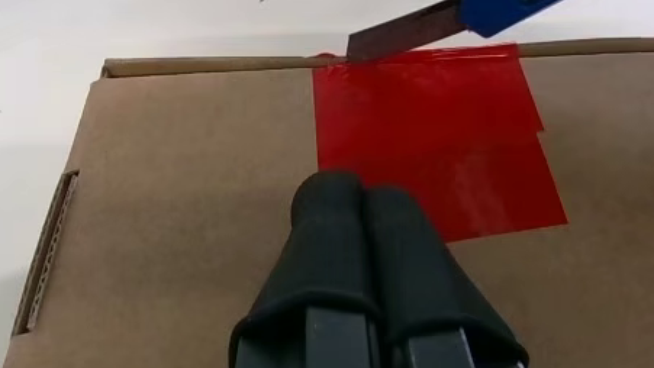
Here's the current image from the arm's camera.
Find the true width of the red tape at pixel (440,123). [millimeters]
49 mm.
